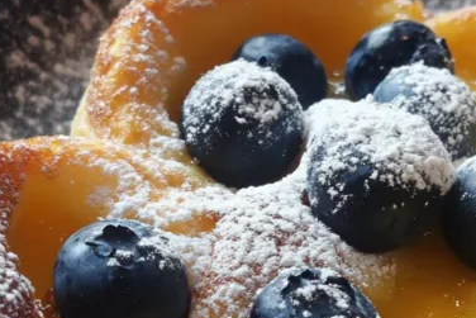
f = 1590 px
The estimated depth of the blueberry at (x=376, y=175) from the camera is 7 in.
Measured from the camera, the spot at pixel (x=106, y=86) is 7 in away.
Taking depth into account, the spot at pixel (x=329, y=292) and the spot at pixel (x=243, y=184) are 1 in apart.
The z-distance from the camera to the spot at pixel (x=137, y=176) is 7 in.
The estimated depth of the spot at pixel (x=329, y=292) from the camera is 6 in.
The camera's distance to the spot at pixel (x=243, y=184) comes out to 7 in.
